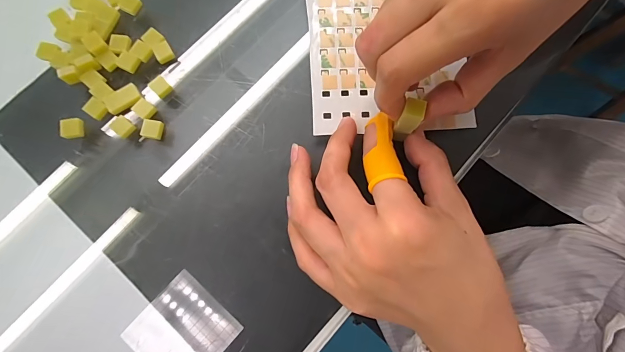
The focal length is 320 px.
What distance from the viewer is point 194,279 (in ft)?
7.196

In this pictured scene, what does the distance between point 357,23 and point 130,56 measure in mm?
146

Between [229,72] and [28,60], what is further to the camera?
[28,60]

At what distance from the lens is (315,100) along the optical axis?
0.204 metres

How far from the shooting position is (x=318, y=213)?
0.551 ft

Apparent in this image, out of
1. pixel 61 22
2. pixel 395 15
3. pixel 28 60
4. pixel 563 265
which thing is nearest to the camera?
pixel 395 15

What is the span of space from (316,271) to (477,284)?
77mm

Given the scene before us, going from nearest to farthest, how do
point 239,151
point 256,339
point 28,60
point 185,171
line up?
point 185,171, point 239,151, point 28,60, point 256,339

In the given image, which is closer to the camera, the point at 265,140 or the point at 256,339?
the point at 265,140

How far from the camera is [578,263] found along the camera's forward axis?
291mm

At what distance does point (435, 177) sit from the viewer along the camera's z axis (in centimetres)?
17.7

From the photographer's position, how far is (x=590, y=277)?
285 mm

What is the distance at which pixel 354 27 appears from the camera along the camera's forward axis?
0.215 meters

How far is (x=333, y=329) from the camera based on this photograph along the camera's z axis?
184 millimetres

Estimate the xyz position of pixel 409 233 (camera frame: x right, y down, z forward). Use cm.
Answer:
(4.2, 2.5, 14.2)

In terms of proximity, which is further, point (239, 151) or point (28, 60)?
point (28, 60)

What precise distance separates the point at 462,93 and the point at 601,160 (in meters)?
0.269

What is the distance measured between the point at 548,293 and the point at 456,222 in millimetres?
222

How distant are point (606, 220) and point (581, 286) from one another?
0.206 feet

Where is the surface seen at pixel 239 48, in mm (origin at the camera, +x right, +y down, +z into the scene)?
(-222, -387, 985)

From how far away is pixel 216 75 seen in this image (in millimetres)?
994

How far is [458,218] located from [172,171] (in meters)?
0.812

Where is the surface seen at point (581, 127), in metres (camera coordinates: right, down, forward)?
(0.309, -0.055, 0.373)
